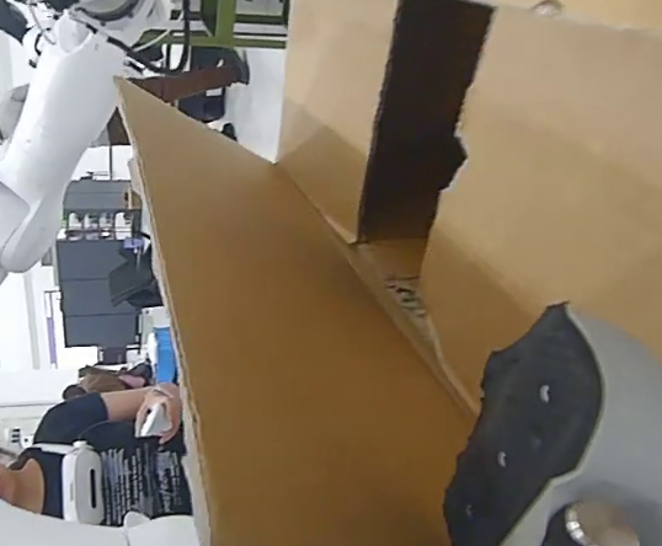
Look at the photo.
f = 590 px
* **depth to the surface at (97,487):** 43.3 inches
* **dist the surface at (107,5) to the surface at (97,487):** 37.8 inches
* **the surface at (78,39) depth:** 19.8 inches
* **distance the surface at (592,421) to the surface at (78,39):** 21.5 inches
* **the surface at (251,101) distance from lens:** 118.6 inches
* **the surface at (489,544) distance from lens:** 3.4 inches
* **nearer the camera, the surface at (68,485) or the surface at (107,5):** The surface at (107,5)
